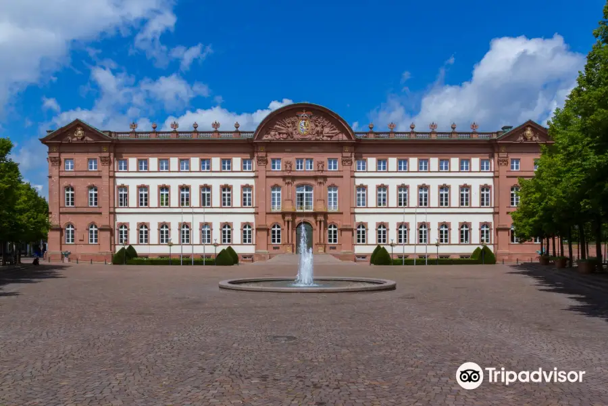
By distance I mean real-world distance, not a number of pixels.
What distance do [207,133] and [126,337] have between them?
54.8 metres

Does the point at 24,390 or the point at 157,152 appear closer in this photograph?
the point at 24,390

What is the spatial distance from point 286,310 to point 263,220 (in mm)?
46527

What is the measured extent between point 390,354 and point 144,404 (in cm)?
530

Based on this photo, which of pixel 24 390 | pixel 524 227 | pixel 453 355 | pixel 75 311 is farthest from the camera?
pixel 524 227

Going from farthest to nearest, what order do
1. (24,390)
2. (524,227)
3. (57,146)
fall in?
(57,146) > (524,227) > (24,390)

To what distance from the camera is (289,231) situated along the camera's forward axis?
6512cm

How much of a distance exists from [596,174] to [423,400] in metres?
17.8

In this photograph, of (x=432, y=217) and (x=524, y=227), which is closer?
(x=524, y=227)

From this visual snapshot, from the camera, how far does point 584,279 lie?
31.4 m

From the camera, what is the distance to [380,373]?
10359 millimetres

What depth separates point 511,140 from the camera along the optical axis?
6569 cm

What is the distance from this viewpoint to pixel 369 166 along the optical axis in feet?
218

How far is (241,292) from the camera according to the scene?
83.1 feet

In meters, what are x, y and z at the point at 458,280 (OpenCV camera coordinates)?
(8.93, 4.47, 33.91)

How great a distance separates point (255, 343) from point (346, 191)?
52.9 m

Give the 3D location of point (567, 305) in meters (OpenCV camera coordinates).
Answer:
(9.30, 3.62, 20.72)

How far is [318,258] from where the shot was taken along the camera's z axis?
61.4 metres

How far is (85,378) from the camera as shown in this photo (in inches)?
393

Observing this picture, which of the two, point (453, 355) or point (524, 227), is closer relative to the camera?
point (453, 355)

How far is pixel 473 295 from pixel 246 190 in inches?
1735

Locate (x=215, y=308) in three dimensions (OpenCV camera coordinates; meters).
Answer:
(-2.99, 3.54, 19.75)

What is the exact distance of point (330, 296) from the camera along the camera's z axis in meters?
23.8
